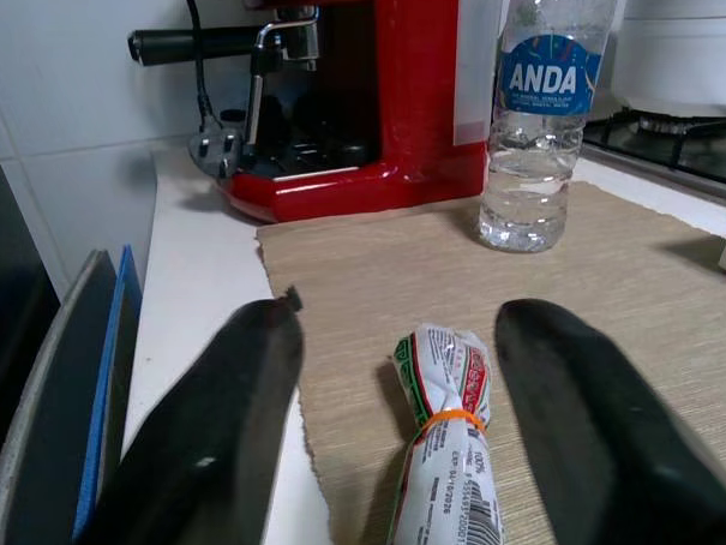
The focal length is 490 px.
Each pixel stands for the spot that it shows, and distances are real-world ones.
The spot at pixel <12, 117> and the spot at pixel <129, 147> are four inches apart.
Depth-wise, of the spot at pixel <12, 117> and the spot at pixel <405, 473>, the nearer is the spot at pixel <405, 473>.
The 3D distance between the spot at pixel <472, 180> and the spot at pixel <119, 172> comes to fifteen inches.
The spot at pixel <540, 71> sits eleven inches from the camera.
The distance from the camera to the spot at pixel <481, 378> comes out to eight inches.
